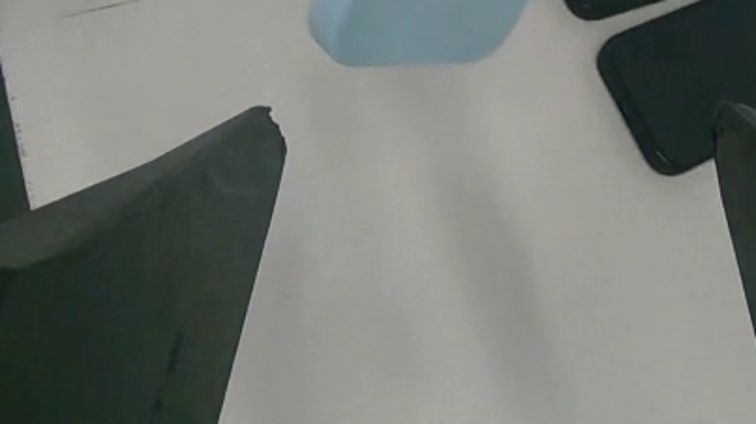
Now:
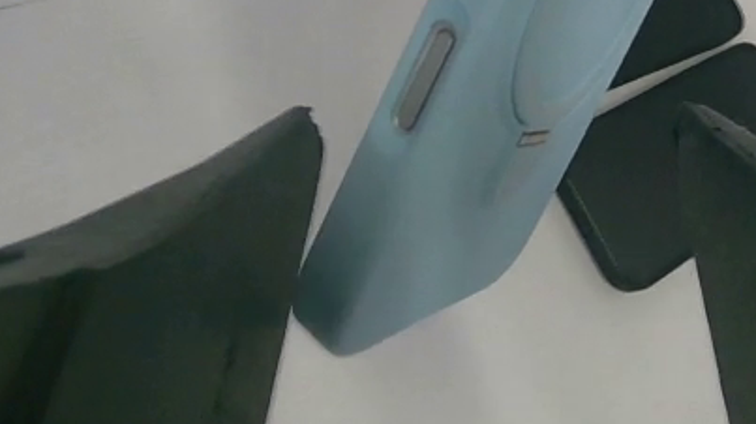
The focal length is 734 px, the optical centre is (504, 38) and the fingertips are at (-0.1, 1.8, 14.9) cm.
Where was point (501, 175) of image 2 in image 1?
out of view
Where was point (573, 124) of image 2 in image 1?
out of view
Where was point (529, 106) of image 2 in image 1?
out of view
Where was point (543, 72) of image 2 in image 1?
out of view
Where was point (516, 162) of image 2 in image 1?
out of view
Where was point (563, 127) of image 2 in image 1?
out of view
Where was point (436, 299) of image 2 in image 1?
[420, 53]
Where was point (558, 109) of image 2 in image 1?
out of view
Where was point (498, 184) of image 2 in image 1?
out of view
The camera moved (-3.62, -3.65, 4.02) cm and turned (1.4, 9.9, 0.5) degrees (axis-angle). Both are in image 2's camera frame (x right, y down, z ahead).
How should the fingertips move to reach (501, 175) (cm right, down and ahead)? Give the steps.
In image 1: out of view, so can't triangulate
Estimated depth ≈ 13.6 cm
Right of the camera = (x - centre x) × depth / focal length = (501 - 504) × 13.6 / 734 = -0.1 cm
Down from the camera = (y - centre y) × depth / focal length = (175 - 38) × 13.6 / 734 = 2.5 cm
Offset = (right, down, depth) - fingertips = (-0.1, 2.5, 13.6) - (-0.1, 1.8, 14.9) = (0.0, 0.7, -1.3) cm
Is that point where the fingertips would close? yes
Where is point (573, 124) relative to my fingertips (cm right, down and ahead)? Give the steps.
In image 1: out of view, so can't triangulate
Estimated depth ≈ 15.3 cm
Right of the camera = (x - centre x) × depth / focal length = (573 - 504) × 15.3 / 734 = 1.4 cm
Down from the camera = (y - centre y) × depth / focal length = (124 - 38) × 15.3 / 734 = 1.8 cm
Offset = (right, down, depth) - fingertips = (1.4, 1.8, 15.3) - (-0.1, 1.8, 14.9) = (1.5, 0.0, 0.4) cm
Is that point where the fingertips would close? yes
